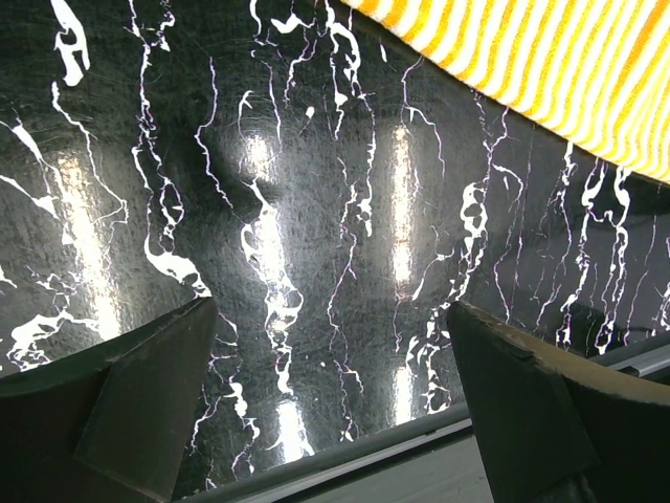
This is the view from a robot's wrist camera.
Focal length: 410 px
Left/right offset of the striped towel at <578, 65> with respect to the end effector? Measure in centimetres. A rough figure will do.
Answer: 18 centimetres right
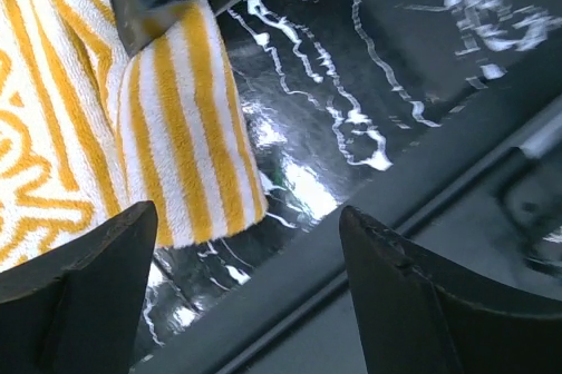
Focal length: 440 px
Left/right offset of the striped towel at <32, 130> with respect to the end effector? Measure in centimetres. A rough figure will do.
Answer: 11 centimetres left
